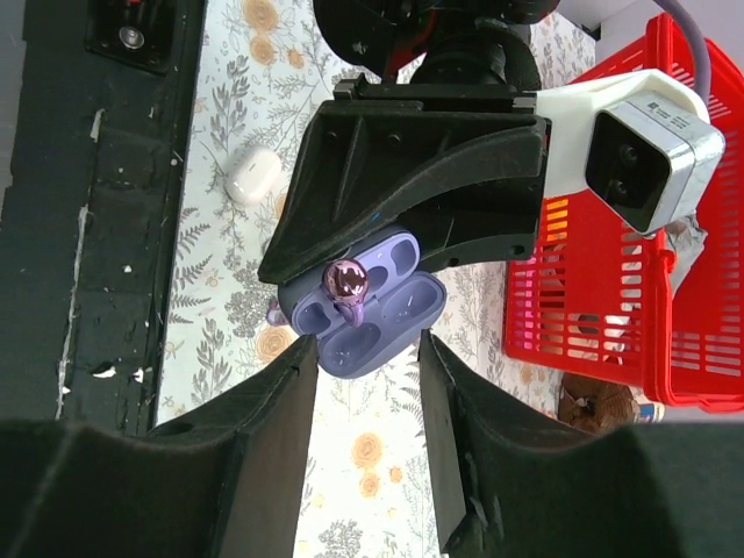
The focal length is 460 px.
For this frame, decide whether the end effector is aligned with the lavender charging case at [403, 301] to within 5cm. Yes or no?
Answer: Yes.
How far does the hand need to go straight ahead to be even with the lavender charging case at [403, 301], in cm?
Answer: 4.1cm.
